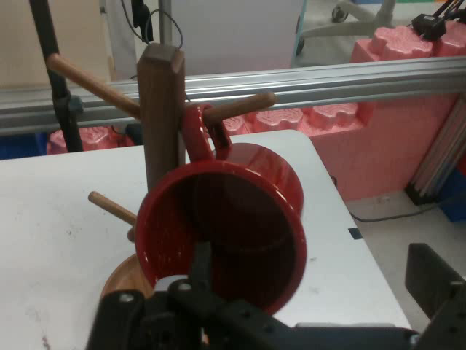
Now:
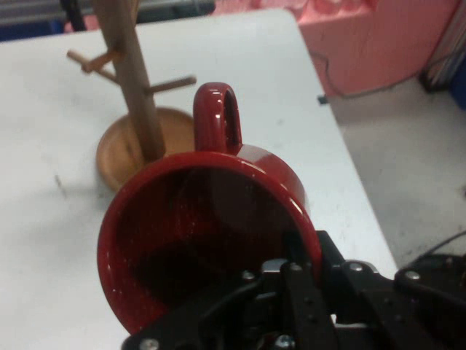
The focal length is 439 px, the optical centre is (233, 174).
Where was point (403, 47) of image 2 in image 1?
[392, 160]
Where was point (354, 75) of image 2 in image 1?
[345, 186]
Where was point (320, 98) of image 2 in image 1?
[351, 229]
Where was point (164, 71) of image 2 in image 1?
hidden
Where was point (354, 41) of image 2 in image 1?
[346, 154]
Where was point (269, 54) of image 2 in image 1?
hidden
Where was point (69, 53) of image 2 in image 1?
[92, 197]
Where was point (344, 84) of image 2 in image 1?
hidden
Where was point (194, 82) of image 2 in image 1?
hidden
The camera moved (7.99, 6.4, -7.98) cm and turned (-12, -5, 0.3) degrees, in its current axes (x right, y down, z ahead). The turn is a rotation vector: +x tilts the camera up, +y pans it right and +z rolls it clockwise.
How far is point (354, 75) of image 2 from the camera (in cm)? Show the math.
Same point in image 1: (345, 186)
Lens distortion: small
Corrected for the turn = (345, 186) rotated by (12, 5, -0.3) degrees = (389, 91)
Parallax in x = 389 − 354 = 35 px
Pixels from centre = 389 − 233 = 156 px
Depth = (focal length × move right − pixels from centre × move ahead) / parallax = (439 × 7.99 − 156 × (-7.98)) / 35 = (3507.61 − (-1244.88)) / 35 = 4752.49 / 35 = 135.8 cm
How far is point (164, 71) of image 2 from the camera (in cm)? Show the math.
Same point in image 1: hidden, so can't triangulate
Estimated depth ≈ 66.4 cm
